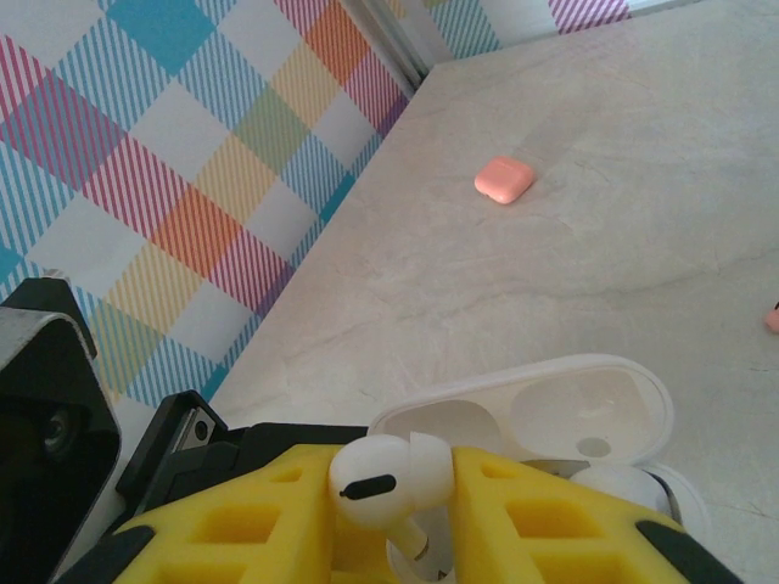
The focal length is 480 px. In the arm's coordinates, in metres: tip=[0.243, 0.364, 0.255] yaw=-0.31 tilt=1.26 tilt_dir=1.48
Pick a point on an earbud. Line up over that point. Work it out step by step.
Earbud: pixel (385, 477)
Going straight down, the gripper lands at: (391, 473)
Gap right in the image ~ 0.006 m
Gap up in the image ~ -0.005 m
Image right, in the arm's axes = (cos(yaw), sin(yaw)) = (cos(-0.31), sin(-0.31)) = (0.952, -0.305)
Image up, in the arm's axes = (-sin(yaw), cos(yaw)) = (0.305, 0.952)
Move = gap right * image right + gap up * image up = 0.006 * (0.952, -0.305) + (-0.005) * (0.305, 0.952) = (0.004, -0.007) m
Goal = tip + move = (0.243, 0.364) + (0.004, -0.007) = (0.247, 0.357) m
Length of the move = sqrt(0.004**2 + (-0.007)**2) = 0.008 m
Lined up already (within 0.02 m)? 0.008 < 0.02, so yes
